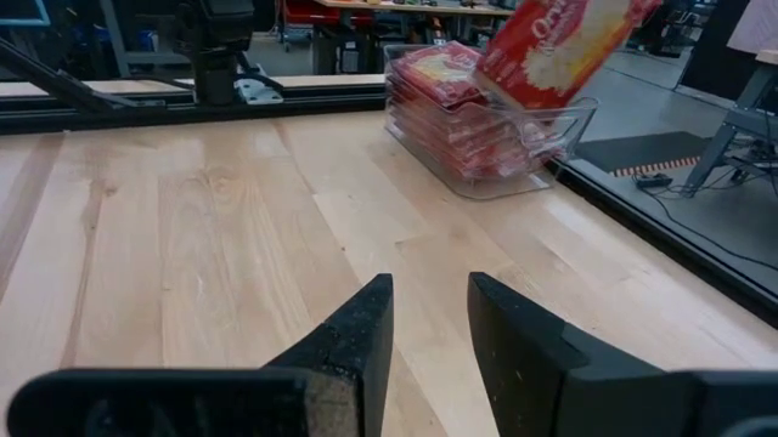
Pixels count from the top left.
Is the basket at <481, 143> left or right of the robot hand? right
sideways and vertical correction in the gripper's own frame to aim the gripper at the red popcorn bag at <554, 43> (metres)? 0.128 metres to the right / 0.081 metres up
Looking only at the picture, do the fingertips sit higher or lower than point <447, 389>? higher
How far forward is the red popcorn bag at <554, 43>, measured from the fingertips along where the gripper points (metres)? roughly 0.273 metres
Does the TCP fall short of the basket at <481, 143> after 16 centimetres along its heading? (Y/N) Y
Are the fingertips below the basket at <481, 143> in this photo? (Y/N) Y
